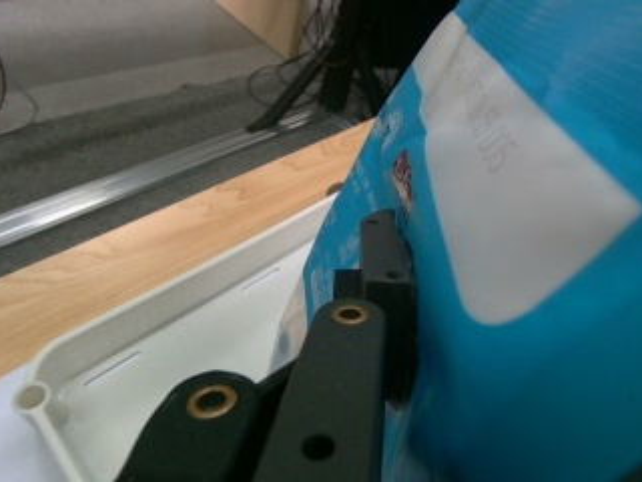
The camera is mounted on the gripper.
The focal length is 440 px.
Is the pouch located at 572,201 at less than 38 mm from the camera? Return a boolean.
False
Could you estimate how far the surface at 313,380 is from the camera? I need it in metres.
0.060
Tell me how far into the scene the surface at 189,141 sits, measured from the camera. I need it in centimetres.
146.3
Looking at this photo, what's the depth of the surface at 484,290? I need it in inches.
2.8
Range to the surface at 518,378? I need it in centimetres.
5.9
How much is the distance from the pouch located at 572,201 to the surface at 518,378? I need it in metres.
0.027
